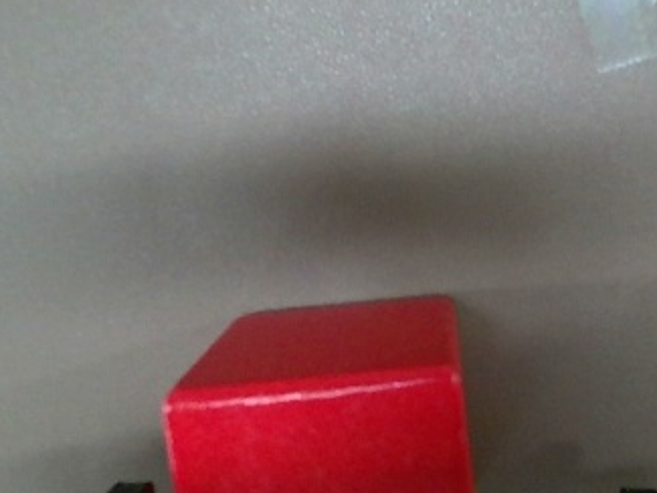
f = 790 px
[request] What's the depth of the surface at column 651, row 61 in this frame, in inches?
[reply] Estimated at 6.2 in.
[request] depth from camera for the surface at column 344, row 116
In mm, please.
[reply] The surface at column 344, row 116 sits about 168 mm away.
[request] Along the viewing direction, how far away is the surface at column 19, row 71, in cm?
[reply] About 17.5 cm from the camera.
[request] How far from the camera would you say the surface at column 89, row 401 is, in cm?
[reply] I'd say 18.7 cm.
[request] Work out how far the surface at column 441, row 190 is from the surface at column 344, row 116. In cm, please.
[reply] Best guess: 2.6 cm.
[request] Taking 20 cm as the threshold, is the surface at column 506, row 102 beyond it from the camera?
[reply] No.
